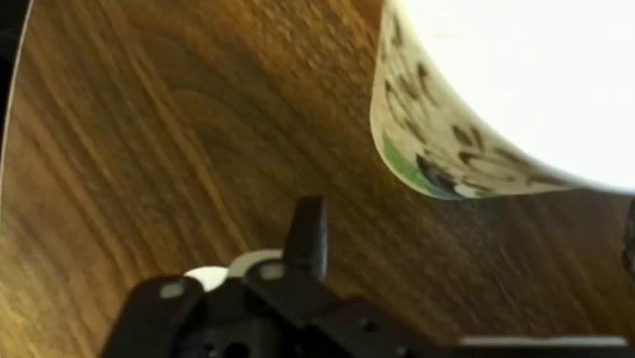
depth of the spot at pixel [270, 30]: 20.8 cm
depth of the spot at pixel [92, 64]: 20.2 cm
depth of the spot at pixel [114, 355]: 9.5 cm
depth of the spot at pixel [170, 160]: 19.8 cm
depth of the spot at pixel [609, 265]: 20.0 cm
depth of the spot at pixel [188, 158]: 19.8 cm
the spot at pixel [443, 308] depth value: 19.4 cm
